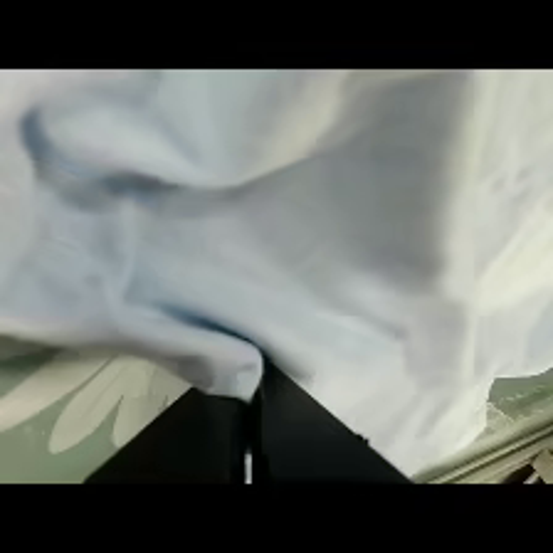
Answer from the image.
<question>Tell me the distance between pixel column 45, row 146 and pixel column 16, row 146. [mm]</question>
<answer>Somewhere around 5 millimetres.</answer>
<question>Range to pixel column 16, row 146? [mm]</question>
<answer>About 105 millimetres from the camera.</answer>
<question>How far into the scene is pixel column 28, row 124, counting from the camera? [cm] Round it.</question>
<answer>Somewhere near 10 centimetres.</answer>
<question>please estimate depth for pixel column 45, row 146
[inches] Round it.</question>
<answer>4 inches from the camera.</answer>
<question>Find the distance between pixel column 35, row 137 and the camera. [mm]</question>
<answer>105 millimetres from the camera.</answer>
